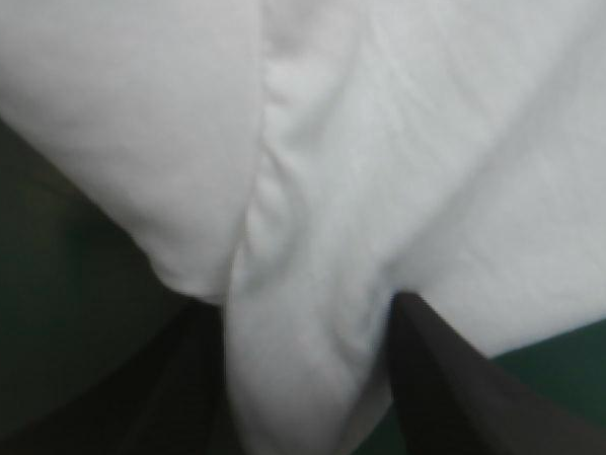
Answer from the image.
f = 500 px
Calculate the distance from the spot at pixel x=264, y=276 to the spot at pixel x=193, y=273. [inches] 0.6
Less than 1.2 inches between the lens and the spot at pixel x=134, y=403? no
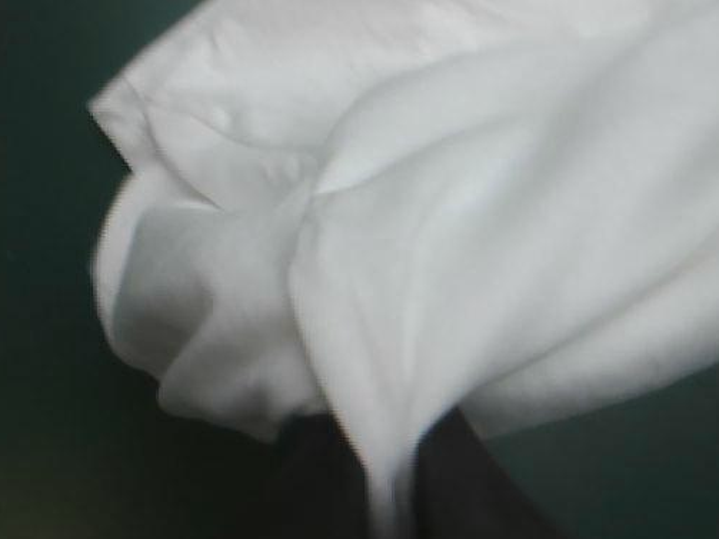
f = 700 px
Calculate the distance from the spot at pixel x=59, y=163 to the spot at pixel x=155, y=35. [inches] 2.4
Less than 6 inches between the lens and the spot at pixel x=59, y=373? no
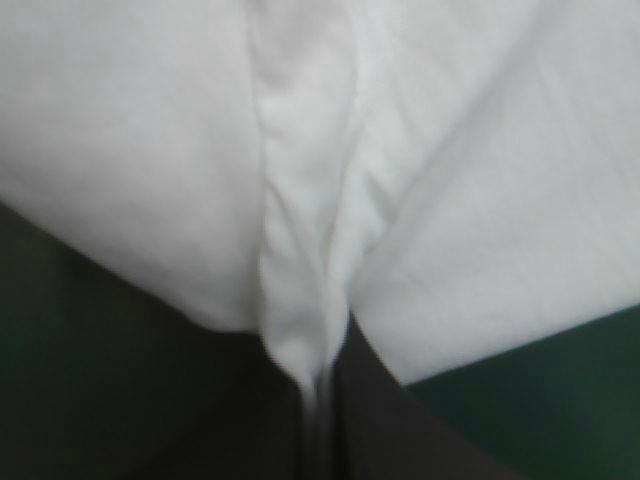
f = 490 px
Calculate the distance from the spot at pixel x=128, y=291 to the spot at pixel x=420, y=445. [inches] 2.6
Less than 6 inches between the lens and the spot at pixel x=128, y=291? yes
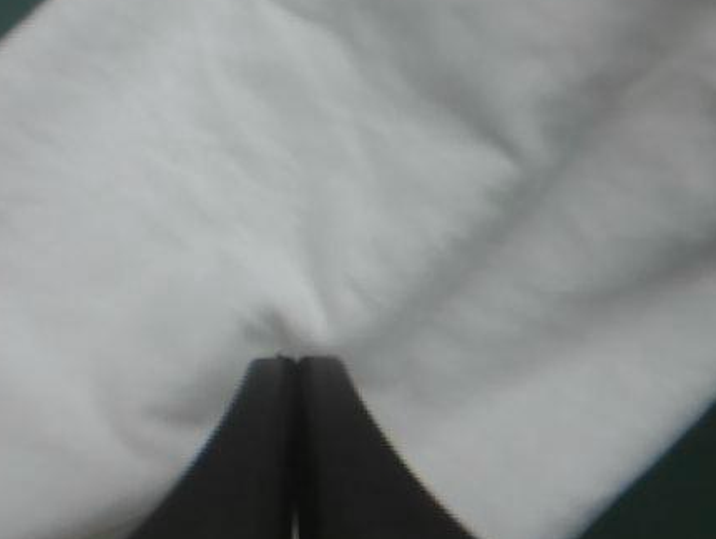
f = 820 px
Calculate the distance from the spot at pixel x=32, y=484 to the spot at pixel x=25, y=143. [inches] 2.7
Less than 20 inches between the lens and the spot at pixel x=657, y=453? yes
